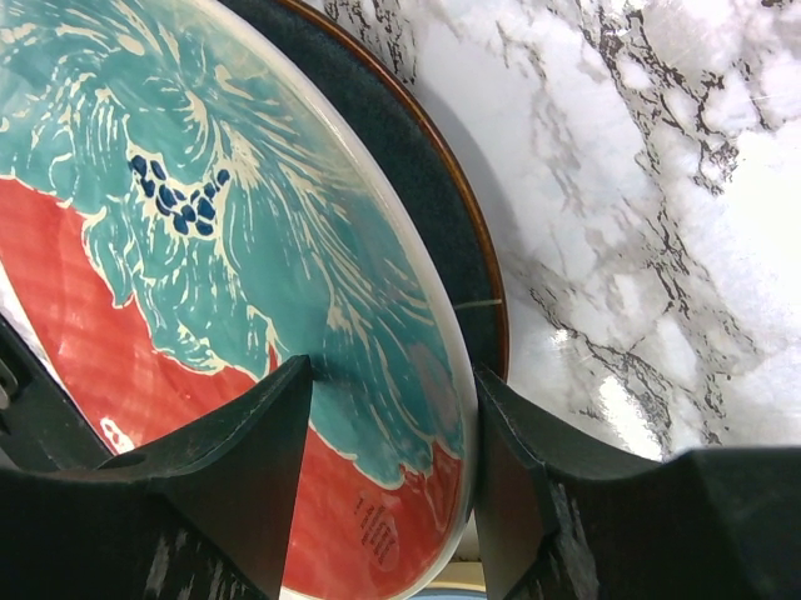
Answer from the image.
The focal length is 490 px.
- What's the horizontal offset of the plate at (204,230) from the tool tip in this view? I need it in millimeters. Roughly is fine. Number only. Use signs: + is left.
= 60
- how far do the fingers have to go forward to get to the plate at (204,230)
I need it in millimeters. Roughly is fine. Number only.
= 43
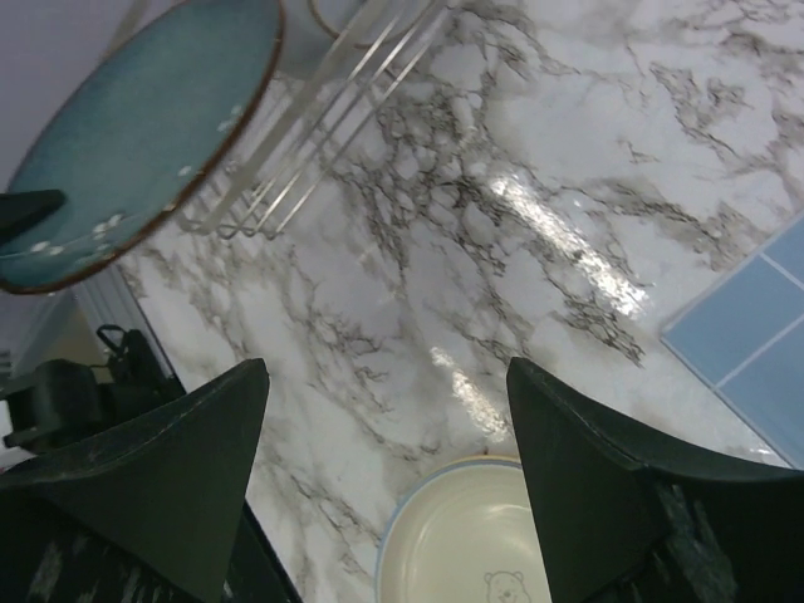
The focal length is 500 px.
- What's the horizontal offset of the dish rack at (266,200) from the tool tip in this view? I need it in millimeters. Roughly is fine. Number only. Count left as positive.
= 141
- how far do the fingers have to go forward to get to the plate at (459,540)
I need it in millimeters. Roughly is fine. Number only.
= 23
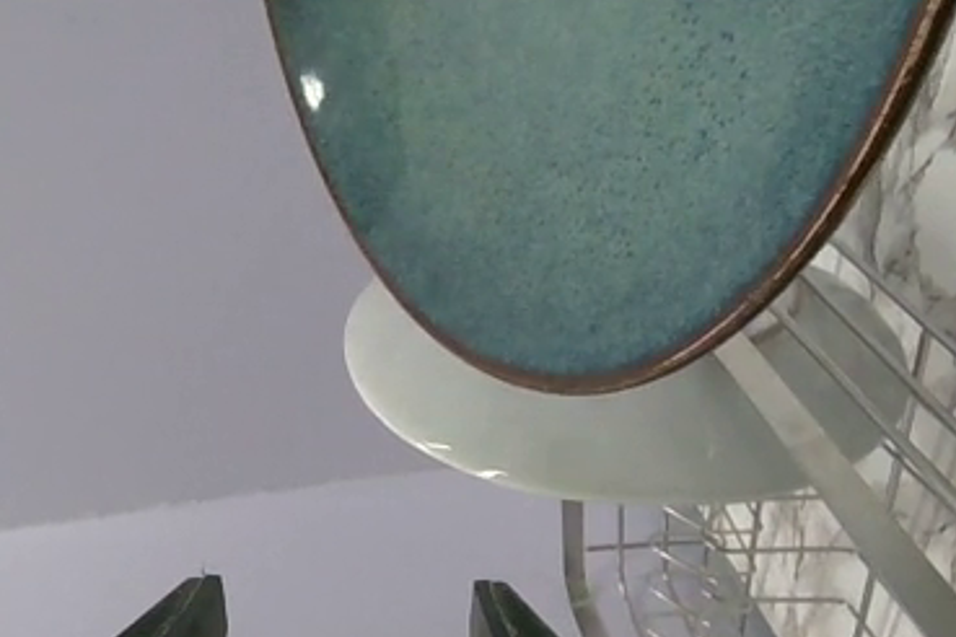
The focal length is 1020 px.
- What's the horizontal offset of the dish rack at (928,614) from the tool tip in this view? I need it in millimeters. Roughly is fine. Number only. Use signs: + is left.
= -132
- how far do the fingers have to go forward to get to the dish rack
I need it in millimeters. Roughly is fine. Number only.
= 44
